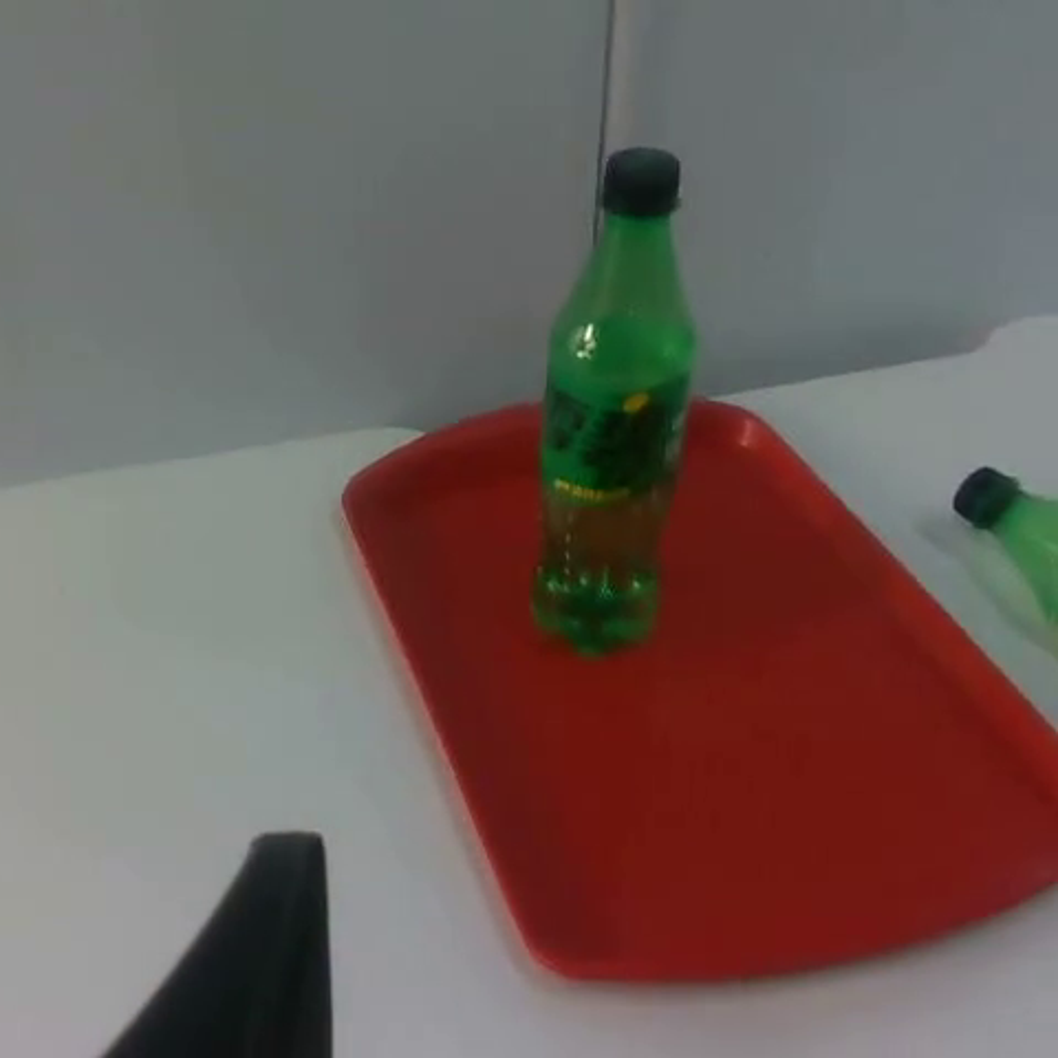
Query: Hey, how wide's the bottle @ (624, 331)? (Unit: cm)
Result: approx. 5.9 cm
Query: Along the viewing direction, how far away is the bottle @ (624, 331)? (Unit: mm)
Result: approx. 546 mm
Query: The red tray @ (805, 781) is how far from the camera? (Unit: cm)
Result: approx. 59.0 cm
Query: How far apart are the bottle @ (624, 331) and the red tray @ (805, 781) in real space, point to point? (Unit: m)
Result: approx. 0.212 m
